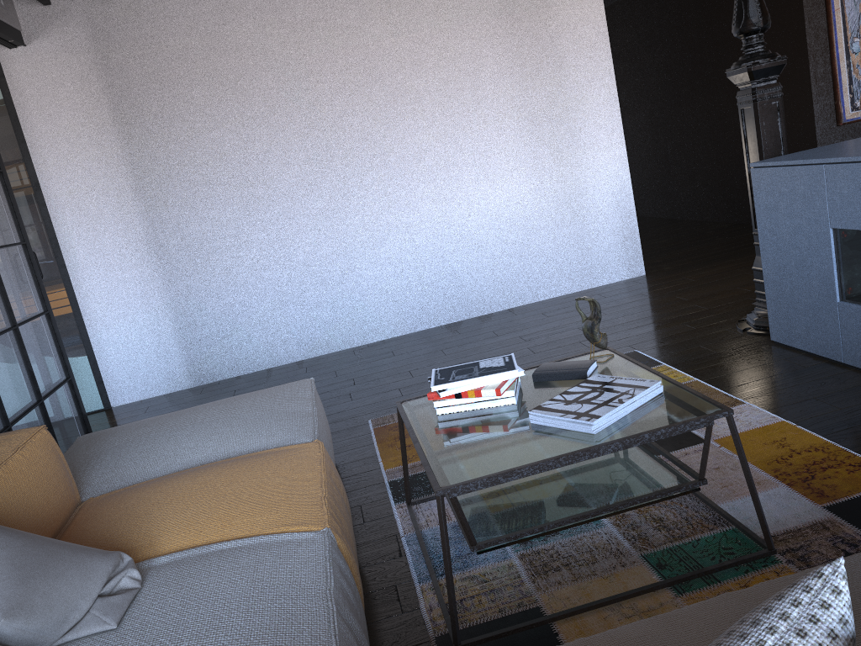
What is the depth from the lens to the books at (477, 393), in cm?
232.2
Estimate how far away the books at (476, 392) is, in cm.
229.5
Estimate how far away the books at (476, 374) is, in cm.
230.7
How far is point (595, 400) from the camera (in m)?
2.015
